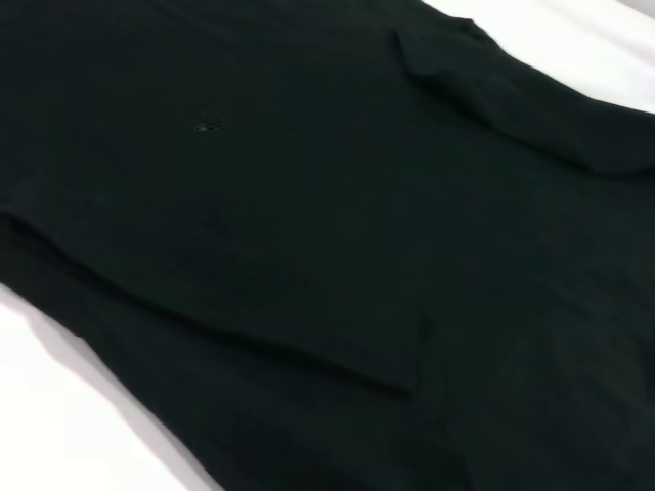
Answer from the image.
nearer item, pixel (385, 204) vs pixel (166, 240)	pixel (166, 240)
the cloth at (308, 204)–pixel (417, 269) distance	2.7 in
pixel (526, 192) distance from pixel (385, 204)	4.2 in
